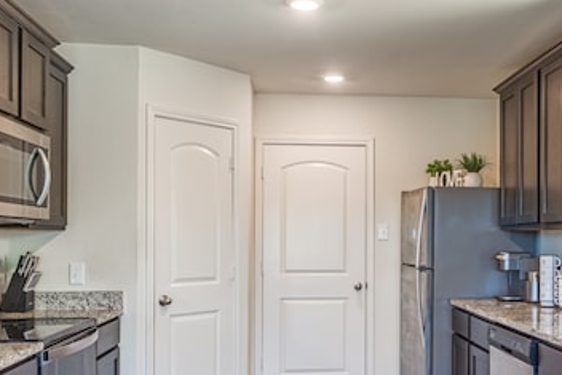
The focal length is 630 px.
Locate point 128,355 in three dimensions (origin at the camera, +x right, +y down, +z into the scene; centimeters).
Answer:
(-86, 96, 366)

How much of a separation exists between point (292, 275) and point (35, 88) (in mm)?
2345

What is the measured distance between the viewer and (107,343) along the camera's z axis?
342 cm

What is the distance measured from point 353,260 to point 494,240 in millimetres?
1207

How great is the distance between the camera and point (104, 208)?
148 inches

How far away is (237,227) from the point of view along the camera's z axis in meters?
4.22

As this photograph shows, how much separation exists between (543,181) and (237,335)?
2.18m

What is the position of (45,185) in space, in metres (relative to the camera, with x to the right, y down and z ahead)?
(-1.11, 0.00, 3.19)

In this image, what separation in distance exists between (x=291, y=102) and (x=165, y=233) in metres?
1.62

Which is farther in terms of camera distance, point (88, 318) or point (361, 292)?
point (361, 292)

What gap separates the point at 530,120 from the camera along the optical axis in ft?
11.5

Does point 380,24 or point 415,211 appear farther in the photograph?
point 415,211

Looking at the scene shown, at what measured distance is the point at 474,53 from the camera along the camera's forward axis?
370cm

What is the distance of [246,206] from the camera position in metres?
4.31

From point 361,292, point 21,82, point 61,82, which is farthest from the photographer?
point 361,292

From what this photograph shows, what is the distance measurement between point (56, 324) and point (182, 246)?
1071 mm

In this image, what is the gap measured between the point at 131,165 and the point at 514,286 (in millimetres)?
2505

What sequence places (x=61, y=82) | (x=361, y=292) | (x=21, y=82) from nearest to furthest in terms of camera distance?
1. (x=21, y=82)
2. (x=61, y=82)
3. (x=361, y=292)

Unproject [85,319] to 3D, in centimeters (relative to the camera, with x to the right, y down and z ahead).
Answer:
(-94, 65, 317)

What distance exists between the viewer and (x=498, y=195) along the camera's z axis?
4.01 m

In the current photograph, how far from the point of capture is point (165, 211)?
3876 mm

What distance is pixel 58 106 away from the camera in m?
3.63
